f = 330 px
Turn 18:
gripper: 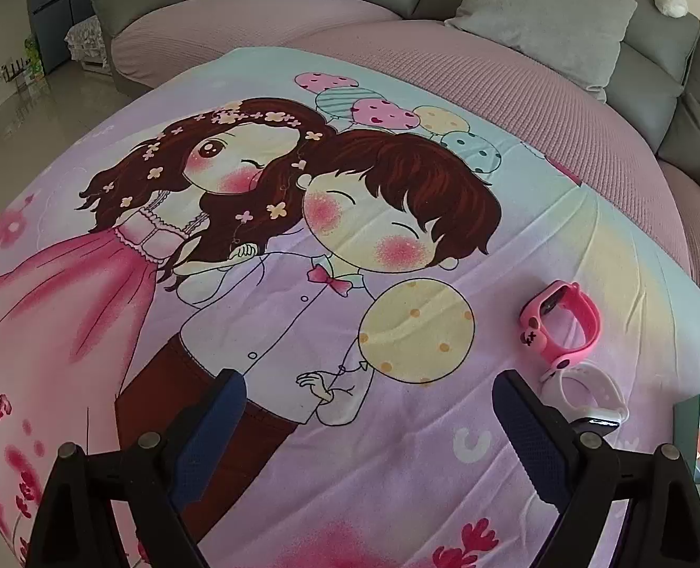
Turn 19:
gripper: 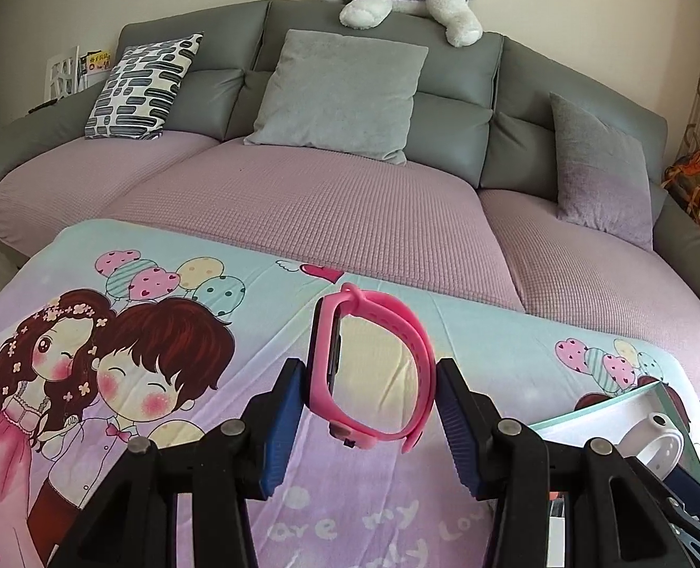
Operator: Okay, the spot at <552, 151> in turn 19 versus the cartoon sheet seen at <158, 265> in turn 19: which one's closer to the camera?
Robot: cartoon sheet seen at <158, 265> in turn 19
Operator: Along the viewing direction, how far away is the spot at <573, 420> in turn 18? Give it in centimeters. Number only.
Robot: 12.9
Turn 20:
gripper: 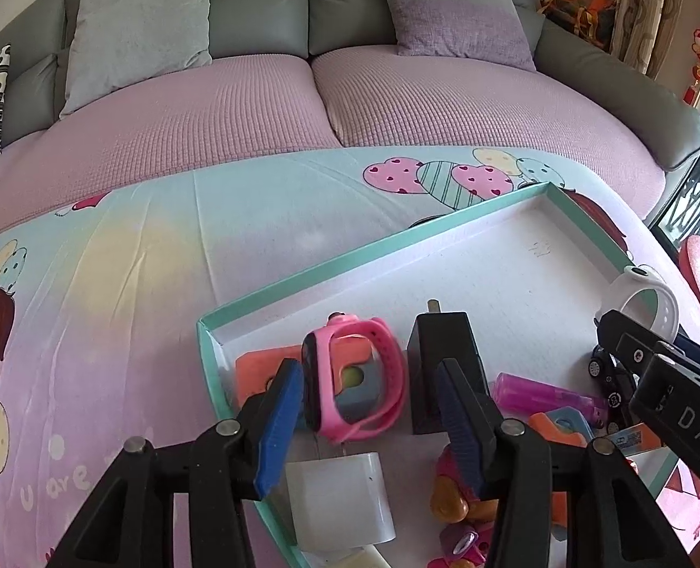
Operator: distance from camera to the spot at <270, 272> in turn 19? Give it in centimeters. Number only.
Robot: 37.3
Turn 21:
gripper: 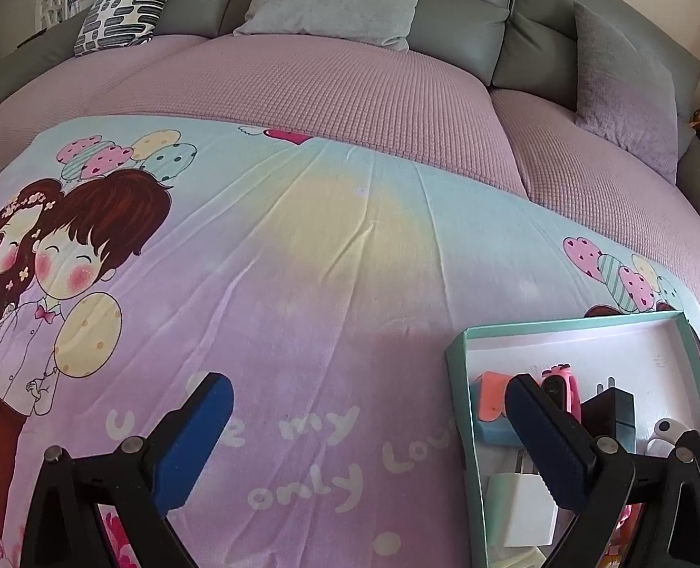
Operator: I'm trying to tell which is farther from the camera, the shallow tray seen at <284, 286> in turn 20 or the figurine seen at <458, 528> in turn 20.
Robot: shallow tray
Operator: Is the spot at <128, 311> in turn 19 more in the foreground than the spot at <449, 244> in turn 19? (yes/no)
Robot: yes
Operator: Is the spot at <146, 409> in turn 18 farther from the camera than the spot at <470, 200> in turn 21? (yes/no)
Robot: no
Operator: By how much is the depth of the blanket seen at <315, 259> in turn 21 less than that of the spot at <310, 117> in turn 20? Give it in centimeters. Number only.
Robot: 17.9
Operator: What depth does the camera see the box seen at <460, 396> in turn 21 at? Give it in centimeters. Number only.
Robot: 16.2
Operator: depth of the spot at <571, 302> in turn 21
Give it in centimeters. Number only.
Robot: 22.8
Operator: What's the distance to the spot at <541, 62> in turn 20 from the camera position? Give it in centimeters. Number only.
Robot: 71.5
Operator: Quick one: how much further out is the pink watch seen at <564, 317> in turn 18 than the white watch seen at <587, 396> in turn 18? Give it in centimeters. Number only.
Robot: 2.5
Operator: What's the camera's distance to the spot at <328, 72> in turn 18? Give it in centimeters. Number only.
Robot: 30.9
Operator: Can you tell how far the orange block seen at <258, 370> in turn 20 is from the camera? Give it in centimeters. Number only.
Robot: 15.0
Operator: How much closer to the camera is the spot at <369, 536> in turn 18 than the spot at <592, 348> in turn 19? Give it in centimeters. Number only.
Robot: 22.0
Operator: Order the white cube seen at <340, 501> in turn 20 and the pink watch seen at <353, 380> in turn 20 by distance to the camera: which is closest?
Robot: white cube
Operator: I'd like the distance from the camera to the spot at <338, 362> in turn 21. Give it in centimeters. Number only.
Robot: 18.5
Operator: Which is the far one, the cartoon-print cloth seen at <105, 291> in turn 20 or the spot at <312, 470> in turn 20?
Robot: cartoon-print cloth seen at <105, 291> in turn 20
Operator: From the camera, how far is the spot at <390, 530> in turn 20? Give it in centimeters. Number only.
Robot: 10.5
